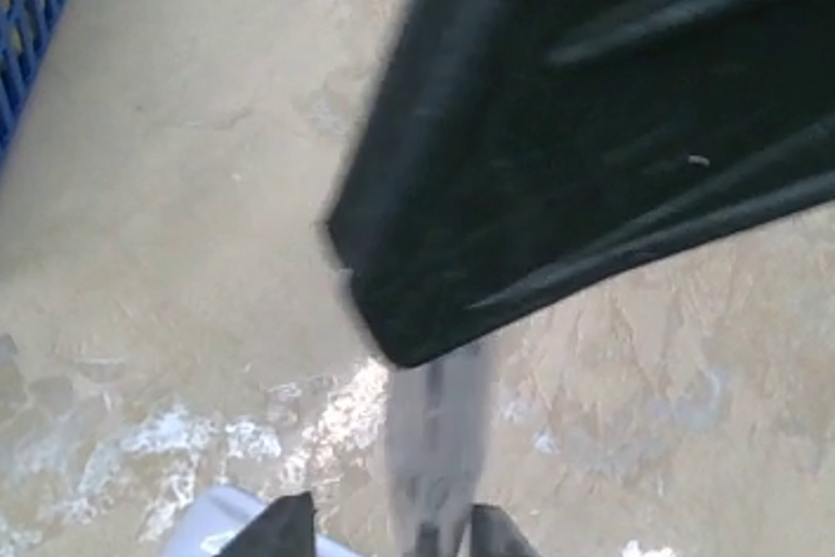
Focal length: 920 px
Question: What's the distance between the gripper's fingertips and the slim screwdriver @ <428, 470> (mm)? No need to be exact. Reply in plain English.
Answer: The fingertips are 28 mm from the slim screwdriver @ <428, 470>.

